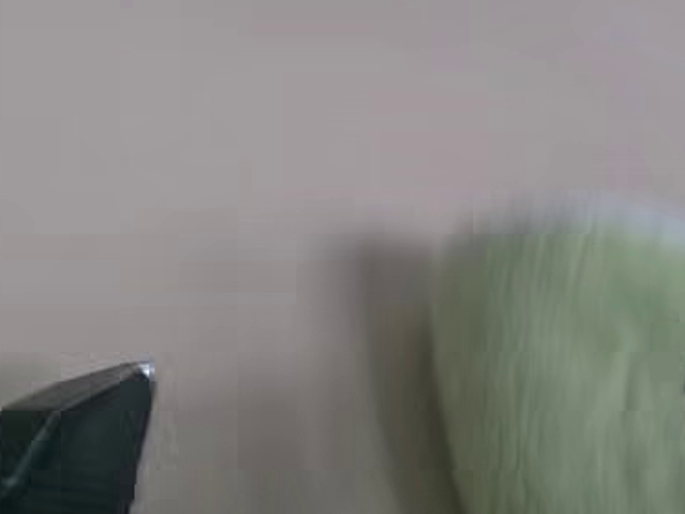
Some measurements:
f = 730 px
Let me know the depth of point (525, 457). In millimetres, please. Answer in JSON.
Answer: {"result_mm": 135}
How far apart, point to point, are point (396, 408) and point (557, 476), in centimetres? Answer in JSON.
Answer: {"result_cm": 4.1}
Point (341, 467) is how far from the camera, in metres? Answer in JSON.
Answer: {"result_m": 0.145}
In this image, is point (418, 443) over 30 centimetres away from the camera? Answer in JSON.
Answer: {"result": false}
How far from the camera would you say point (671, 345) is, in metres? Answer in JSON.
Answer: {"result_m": 0.150}
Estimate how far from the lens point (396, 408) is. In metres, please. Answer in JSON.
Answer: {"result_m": 0.160}
